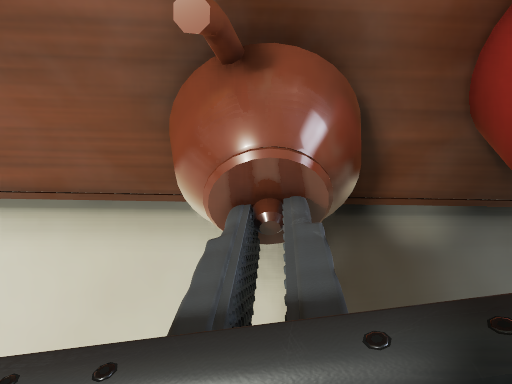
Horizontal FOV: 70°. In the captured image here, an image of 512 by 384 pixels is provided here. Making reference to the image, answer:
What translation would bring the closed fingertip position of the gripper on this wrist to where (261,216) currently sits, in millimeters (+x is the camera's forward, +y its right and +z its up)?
(-14, -5, 4)

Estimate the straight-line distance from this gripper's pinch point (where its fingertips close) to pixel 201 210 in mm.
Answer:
45

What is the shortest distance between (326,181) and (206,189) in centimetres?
5.8

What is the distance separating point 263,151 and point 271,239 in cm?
5.8

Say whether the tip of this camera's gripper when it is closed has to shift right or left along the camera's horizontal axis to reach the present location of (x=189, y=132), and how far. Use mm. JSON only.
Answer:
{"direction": "left", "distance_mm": 40}

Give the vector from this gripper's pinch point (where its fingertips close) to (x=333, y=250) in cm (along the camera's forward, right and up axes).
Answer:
(10.3, 5.3, -3.0)

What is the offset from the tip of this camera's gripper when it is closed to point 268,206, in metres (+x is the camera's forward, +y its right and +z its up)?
(-0.012, -0.002, 0.009)

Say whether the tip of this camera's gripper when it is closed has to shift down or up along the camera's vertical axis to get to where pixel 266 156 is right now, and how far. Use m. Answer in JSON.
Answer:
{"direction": "up", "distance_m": 0.031}

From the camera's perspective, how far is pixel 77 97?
0.776 feet

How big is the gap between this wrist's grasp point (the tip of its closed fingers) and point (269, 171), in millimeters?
29

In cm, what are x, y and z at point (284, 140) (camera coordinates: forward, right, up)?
(16.8, 1.3, 2.3)

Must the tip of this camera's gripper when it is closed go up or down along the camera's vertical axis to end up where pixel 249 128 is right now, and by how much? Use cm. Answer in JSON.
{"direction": "up", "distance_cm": 4.4}

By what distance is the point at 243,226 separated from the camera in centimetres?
15.5

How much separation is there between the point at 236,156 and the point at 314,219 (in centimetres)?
5.6

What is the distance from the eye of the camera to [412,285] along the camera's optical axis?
0.876ft

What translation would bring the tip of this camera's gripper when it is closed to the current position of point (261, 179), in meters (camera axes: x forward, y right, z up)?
(-0.012, -0.005, 0.021)

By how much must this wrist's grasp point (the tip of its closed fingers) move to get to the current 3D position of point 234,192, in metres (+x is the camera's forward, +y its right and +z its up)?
(-0.007, -0.018, 0.015)

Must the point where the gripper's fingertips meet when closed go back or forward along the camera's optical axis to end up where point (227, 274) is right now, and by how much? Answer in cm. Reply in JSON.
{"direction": "back", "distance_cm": 6.6}

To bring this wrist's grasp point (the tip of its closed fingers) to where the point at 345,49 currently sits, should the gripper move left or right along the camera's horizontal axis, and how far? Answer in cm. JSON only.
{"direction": "right", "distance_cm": 4.6}

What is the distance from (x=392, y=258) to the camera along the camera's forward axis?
0.284 m
